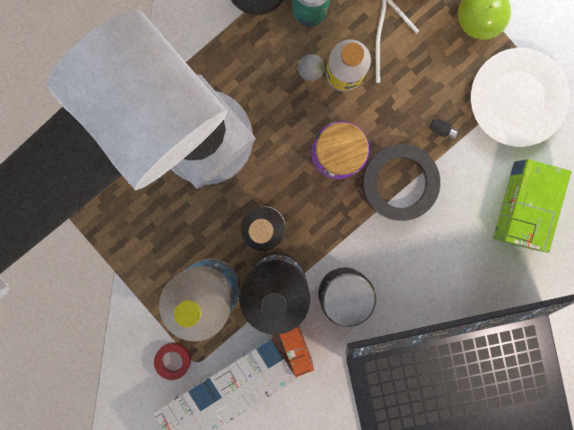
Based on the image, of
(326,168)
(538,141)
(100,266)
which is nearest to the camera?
(326,168)

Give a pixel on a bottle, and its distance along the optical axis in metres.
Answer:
(263, 228), 1.039 metres

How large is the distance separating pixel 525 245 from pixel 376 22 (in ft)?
1.31

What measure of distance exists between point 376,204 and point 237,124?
257 millimetres

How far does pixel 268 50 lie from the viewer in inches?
49.84

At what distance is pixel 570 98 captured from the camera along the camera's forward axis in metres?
1.27

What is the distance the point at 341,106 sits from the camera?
4.157 ft

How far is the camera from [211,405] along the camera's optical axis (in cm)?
120.9

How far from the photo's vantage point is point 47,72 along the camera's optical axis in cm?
205.1

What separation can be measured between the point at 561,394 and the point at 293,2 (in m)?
0.71

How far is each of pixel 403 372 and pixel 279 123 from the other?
16.56 inches

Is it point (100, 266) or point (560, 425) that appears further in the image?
point (100, 266)

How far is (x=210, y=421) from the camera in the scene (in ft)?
3.97

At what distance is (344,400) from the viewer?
4.181 feet

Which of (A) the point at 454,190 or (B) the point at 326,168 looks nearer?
(B) the point at 326,168

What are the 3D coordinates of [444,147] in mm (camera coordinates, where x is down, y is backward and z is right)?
(-103, -1268, 239)

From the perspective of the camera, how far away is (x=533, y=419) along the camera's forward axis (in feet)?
4.14

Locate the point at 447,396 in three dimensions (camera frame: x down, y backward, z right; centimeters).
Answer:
(27.4, -126.2, 24.3)
